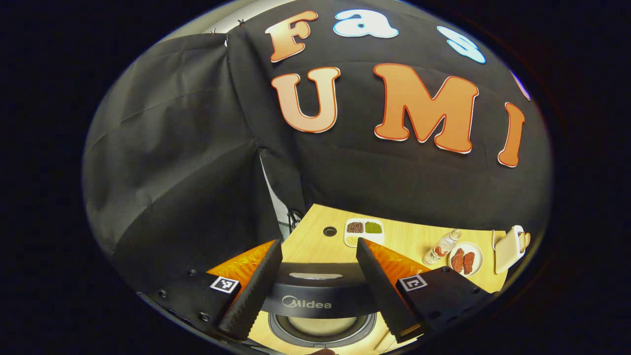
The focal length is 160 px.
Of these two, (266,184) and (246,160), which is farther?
(266,184)

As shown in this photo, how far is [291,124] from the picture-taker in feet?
2.326

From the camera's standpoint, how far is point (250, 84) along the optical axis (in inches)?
25.29

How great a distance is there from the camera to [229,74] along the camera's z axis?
58.8cm

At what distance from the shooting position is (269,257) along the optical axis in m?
0.110

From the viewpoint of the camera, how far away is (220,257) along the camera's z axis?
0.730 m

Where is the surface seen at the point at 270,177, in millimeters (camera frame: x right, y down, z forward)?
(-303, -28, 1035)

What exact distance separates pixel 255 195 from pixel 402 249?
0.928 metres

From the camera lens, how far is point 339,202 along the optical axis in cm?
84.8

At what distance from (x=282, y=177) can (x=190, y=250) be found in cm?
75.7

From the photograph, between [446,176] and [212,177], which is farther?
[212,177]

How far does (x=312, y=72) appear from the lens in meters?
0.482

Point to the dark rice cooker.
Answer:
(315, 305)

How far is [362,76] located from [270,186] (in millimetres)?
931

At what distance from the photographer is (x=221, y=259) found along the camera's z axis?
29.12 inches

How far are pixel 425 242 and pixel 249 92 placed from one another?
3.898 ft

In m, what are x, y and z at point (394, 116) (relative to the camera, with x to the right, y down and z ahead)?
(0.266, -0.246, 0.442)

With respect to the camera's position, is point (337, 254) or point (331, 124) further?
point (331, 124)
